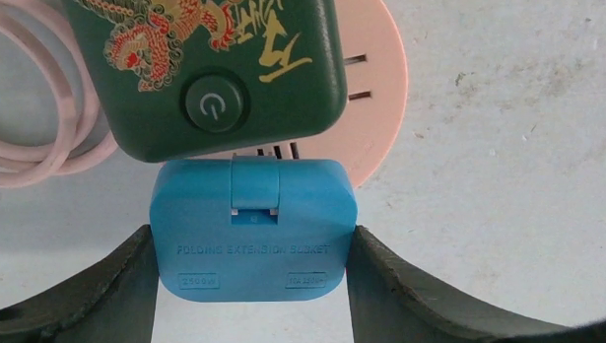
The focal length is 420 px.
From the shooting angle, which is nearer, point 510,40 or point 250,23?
point 250,23

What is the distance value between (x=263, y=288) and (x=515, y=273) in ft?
0.462

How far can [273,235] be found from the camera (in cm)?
13.3

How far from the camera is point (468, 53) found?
175 mm

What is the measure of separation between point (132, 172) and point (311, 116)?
133 millimetres

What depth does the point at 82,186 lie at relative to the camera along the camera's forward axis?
20.1 cm

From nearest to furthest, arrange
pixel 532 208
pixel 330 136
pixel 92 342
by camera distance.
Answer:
pixel 92 342
pixel 330 136
pixel 532 208

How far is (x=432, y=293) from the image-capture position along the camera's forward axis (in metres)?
0.088

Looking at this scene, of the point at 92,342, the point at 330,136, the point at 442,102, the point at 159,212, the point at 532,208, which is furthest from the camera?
the point at 532,208

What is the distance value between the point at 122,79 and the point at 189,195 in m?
0.043

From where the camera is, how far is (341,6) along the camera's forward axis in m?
0.139

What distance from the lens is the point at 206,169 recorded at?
0.126 m

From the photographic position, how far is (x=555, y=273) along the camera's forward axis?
0.721ft

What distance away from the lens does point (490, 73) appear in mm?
178

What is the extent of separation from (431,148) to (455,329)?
136 millimetres

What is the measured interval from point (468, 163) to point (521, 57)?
0.047 metres

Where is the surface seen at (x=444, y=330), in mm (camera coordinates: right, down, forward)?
(22, 24, 66)

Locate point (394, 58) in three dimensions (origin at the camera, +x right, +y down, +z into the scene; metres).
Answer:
(0.030, -0.038, 0.147)

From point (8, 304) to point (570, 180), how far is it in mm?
306

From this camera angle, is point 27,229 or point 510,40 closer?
point 510,40

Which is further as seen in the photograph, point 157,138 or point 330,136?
point 330,136

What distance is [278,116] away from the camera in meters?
0.094

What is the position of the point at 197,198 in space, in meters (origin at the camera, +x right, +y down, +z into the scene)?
(-0.032, 0.008, 0.124)
